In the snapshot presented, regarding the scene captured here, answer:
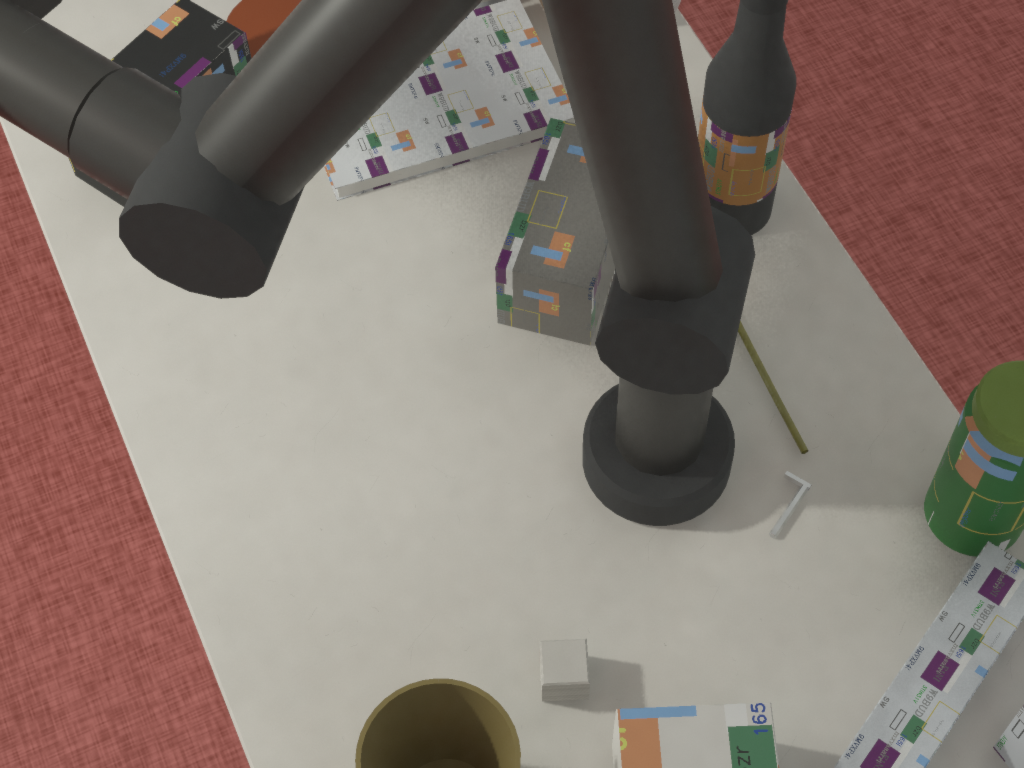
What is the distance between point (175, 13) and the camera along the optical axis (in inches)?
48.07

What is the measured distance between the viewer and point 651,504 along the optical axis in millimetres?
1053

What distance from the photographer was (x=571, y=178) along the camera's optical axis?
114.0 cm

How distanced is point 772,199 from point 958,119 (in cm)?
97.5

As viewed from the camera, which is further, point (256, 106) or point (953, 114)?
point (953, 114)

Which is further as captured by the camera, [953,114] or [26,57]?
[953,114]

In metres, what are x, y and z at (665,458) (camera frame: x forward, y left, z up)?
(1.041, -0.096, -0.047)

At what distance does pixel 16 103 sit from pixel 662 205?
323 mm

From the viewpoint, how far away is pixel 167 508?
109.3 cm

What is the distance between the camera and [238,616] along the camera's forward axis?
1.053 meters

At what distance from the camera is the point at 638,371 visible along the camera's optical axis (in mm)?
936

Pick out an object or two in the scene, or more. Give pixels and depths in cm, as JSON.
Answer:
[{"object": "hex key", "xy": [792, 503], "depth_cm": 108.2}]

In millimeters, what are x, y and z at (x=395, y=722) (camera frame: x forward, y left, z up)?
(942, 66, -193)

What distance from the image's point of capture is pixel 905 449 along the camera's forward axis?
110.7 centimetres

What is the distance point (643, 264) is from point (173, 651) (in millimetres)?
1007

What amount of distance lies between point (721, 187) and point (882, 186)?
0.919 m

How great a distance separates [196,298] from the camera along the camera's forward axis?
1179 mm

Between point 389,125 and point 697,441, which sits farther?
point 389,125
